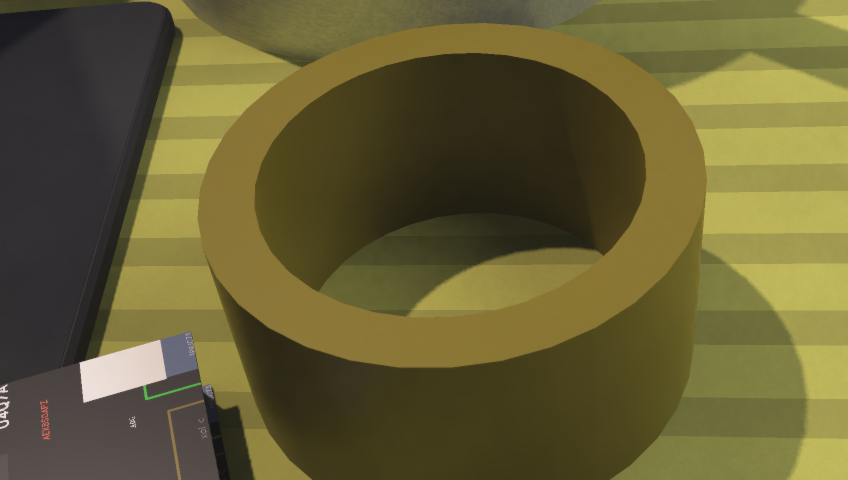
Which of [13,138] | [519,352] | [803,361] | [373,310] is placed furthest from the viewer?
[13,138]

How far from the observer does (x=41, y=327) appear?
0.268m

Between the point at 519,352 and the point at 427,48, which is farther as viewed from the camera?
the point at 427,48

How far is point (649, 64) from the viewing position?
12.81 inches

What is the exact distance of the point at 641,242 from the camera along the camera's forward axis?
212 millimetres

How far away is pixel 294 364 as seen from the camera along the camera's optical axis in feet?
0.689

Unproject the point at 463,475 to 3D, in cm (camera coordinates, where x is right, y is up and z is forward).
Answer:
(0.7, -4.3, 21.8)

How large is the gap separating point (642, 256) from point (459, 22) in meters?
0.139

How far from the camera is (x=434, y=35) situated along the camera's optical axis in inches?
10.36

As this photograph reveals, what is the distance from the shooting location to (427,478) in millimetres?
220

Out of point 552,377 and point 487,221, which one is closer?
point 552,377

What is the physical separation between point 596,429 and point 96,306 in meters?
0.125

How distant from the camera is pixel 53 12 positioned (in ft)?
1.188

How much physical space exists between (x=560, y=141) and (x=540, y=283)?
0.108 feet

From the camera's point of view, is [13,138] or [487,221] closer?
[487,221]

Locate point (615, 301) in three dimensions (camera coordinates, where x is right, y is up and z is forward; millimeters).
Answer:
(33, -10, 202)

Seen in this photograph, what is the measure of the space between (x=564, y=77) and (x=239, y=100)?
0.117 m

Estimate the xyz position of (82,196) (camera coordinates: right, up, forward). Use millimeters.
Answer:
(-86, 11, 299)

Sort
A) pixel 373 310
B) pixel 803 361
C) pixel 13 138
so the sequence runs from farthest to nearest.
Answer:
pixel 13 138 > pixel 373 310 > pixel 803 361

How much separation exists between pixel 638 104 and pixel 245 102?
0.133 m

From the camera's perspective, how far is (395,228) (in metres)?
0.289

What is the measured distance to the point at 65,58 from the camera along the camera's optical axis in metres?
0.344

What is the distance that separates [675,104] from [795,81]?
0.091 m
